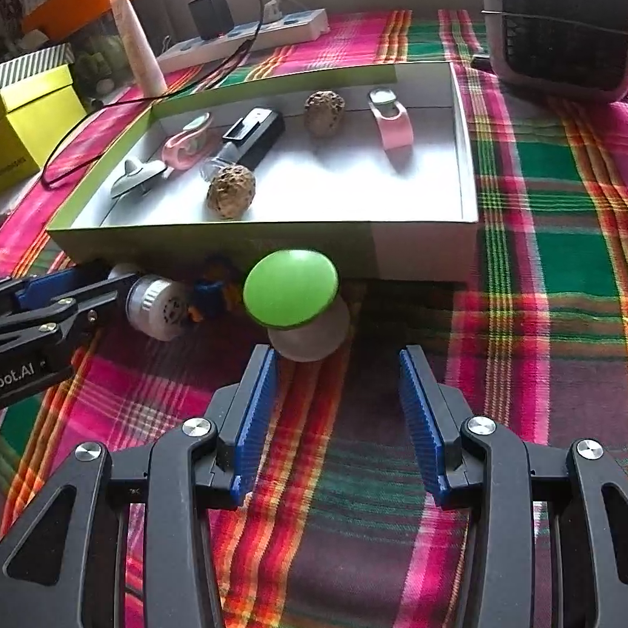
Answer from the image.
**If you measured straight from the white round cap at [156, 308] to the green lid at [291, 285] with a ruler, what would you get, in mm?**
My estimate is 63 mm.

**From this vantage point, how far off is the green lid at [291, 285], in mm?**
126 mm.

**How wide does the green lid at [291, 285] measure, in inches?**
Around 1.3 in, I'd say.

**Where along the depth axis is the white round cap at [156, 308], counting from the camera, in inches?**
5.6 in, roughly.

